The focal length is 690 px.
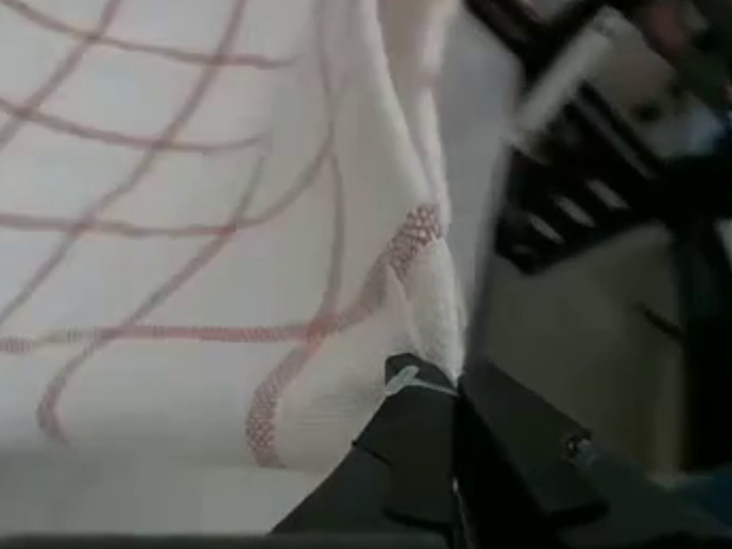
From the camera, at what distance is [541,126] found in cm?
65.3

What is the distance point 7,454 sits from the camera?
0.894ft

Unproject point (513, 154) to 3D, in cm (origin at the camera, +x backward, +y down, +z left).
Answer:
(-63.0, -11.0, -13.6)

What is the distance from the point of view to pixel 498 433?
0.076 meters

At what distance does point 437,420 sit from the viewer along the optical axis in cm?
7.9

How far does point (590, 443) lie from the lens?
0.073 m

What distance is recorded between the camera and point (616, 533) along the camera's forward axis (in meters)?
0.054

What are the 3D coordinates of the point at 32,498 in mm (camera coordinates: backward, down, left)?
(-274, 89, 132)

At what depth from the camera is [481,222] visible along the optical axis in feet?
1.818

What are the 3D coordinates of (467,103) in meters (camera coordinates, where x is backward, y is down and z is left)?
(-0.610, -0.152, -0.090)

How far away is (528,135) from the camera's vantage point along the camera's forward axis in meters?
0.650

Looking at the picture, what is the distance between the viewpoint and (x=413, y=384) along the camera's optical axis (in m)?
0.091
